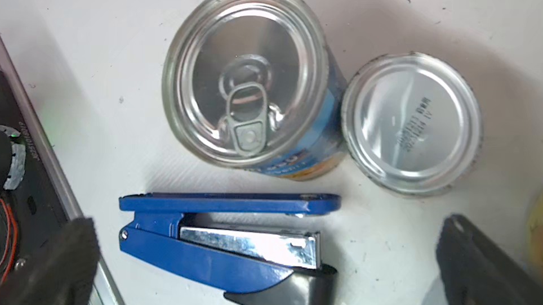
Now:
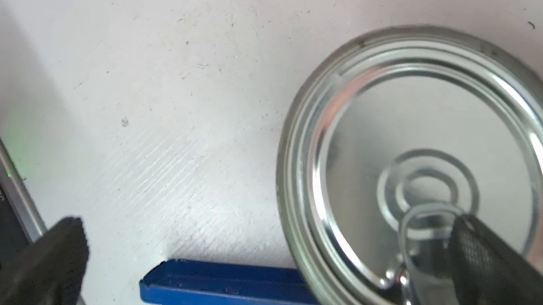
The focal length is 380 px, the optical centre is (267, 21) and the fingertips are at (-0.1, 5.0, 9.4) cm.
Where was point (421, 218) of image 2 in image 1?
[240, 92]
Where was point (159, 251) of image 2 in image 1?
[141, 188]
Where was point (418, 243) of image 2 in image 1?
[237, 106]
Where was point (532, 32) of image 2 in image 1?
[408, 6]
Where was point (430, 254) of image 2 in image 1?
[242, 110]
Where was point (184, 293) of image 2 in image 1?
[148, 200]
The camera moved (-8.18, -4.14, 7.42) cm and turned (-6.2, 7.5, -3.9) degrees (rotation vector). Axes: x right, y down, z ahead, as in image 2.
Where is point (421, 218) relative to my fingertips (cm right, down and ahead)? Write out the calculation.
In image 1: (240, 92)
Lens distortion: small
Without the rotation = (240, 92) rotated by (6.2, -7.5, 3.9) degrees = (187, 47)
Parallax in x = 187 − 421 = -234 px
Pixels from centre = 187 − 267 = -80 px
Depth = (focal length × move right − pixels from centre × move ahead) ÷ parallax = (380 × (-8.18) − (-80) × 7.42) ÷ (-234) = (-3108.4 − (-593.6)) ÷ (-234) = -2514.8 ÷ (-234) = 10.7 cm
Right of the camera ≈ 4.4 cm
Down from the camera ≈ 5.3 cm
Offset = (right, down, depth) − fingertips = (4.4, 5.3, 10.7) − (-0.1, 5.0, 9.4) = (4.5, 0.3, 1.3) cm
Is that point where the fingertips would close? maybe
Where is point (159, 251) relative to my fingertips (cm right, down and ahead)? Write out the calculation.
In image 1: (141, 188)
Lens distortion: small
Without the rotation = (141, 188) rotated by (6.2, -7.5, 3.9) degrees = (79, 138)
Parallax in y = 138 − 251 = -113 px
Pixels from centre = 138 − 21 = 117 px
Depth = (focal length × move down − pixels from centre × move ahead) ÷ parallax = (380 × (-4.14) − 117 × 7.42) ÷ (-113) = (-1573.2 − 868.14) ÷ (-113) = -2441.34 ÷ (-113) = 21.6 cm
Right of the camera ≈ -6.1 cm
Down from the camera ≈ 12.3 cm
Offset = (right, down, depth) − fingertips = (-6.1, 12.3, 21.6) − (-0.1, 5.0, 9.4) = (-6.0, 7.3, 12.2) cm
Is that point where the fingertips would close? no
